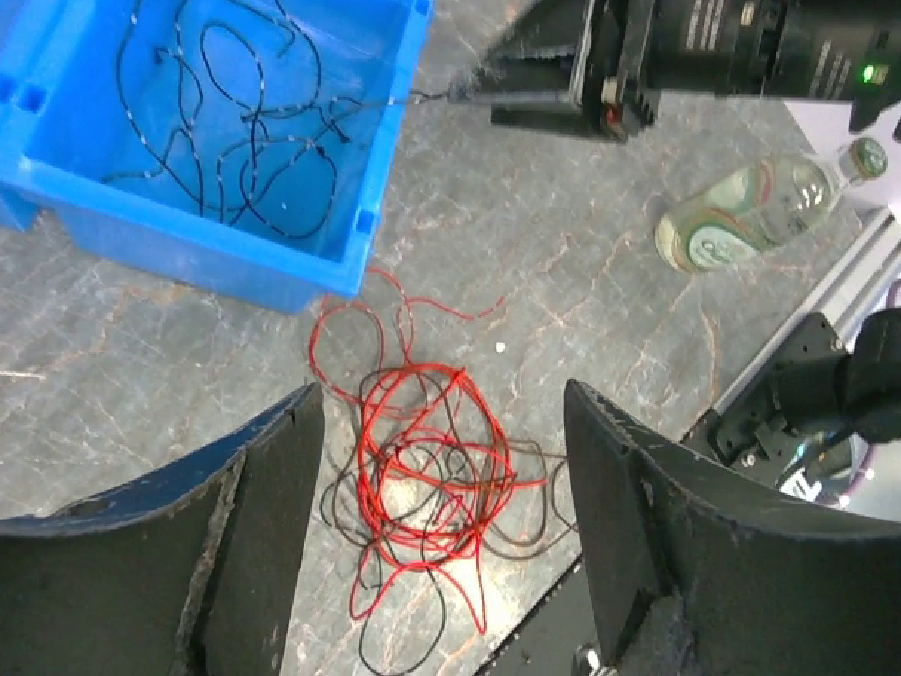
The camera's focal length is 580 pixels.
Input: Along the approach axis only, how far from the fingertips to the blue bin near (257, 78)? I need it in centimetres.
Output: 29.0 centimetres along the approach axis.
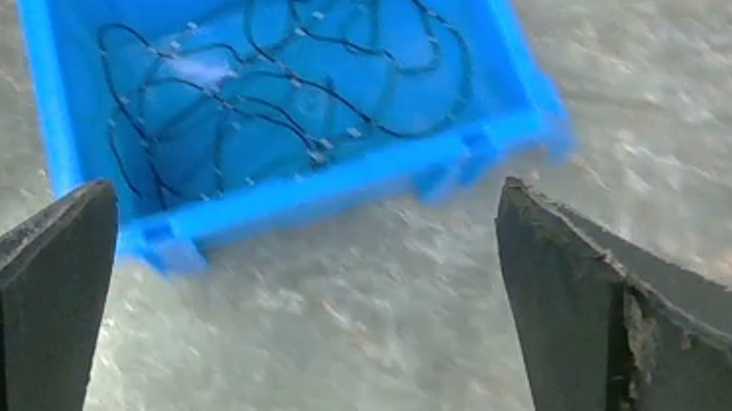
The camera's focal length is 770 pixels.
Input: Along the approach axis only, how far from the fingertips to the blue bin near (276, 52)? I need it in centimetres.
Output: 22.3 centimetres along the approach axis.
